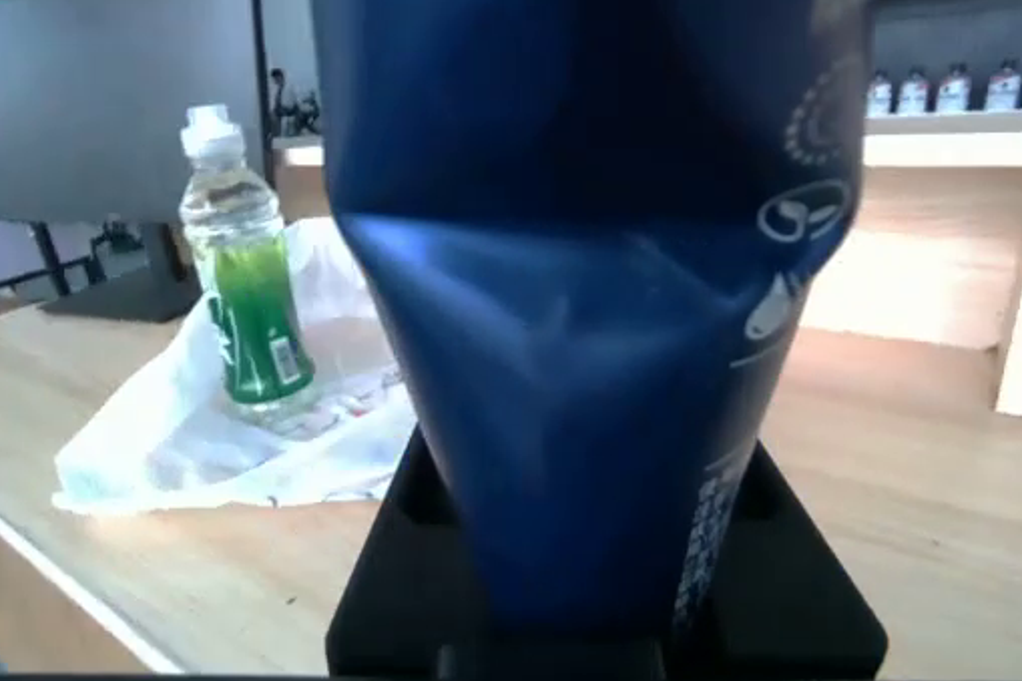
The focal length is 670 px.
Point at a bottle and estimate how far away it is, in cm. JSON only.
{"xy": [229, 209], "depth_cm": 48.4}
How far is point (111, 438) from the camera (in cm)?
48.1
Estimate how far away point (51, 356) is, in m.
0.767
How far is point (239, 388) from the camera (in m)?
0.539
